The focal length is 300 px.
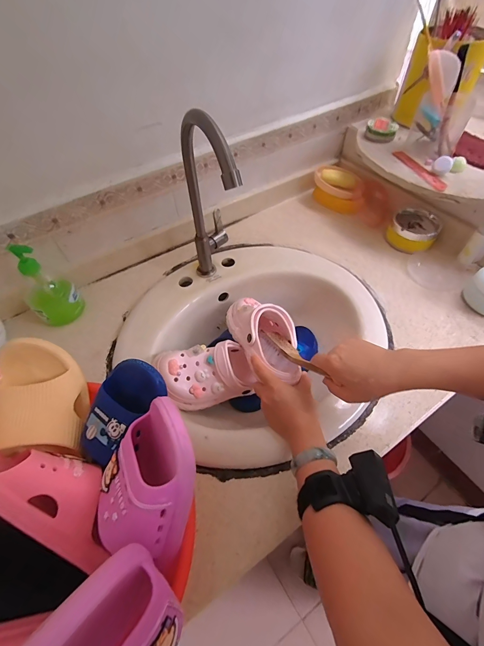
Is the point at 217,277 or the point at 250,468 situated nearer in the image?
the point at 250,468

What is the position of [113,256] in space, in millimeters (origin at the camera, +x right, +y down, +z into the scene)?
(-281, -145, 654)

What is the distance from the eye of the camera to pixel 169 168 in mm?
599

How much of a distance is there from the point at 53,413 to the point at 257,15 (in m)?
0.969

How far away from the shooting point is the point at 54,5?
1.408 feet

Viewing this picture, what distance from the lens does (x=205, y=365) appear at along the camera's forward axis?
0.488 meters

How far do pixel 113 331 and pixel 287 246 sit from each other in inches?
16.58

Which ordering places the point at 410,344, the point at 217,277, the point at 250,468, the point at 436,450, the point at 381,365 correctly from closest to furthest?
1. the point at 381,365
2. the point at 250,468
3. the point at 410,344
4. the point at 217,277
5. the point at 436,450

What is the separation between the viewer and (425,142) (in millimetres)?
650

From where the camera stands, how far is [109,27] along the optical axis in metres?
0.459

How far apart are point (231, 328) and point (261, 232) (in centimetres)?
28.9

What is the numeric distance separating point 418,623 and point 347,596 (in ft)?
0.165

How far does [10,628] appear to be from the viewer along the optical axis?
9.81 inches

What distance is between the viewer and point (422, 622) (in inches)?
8.74

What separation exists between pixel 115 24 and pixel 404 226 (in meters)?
0.639

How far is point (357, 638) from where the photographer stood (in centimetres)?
21.5

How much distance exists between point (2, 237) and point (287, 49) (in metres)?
0.830

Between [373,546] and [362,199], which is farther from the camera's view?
[362,199]

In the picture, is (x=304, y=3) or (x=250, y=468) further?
(x=304, y=3)

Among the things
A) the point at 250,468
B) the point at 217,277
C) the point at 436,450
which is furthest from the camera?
the point at 436,450

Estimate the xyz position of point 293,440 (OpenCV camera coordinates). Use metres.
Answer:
(0.069, 0.158, 0.402)

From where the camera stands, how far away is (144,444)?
31.4 cm

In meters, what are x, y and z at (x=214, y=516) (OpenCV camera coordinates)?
(-0.037, 0.257, 0.398)
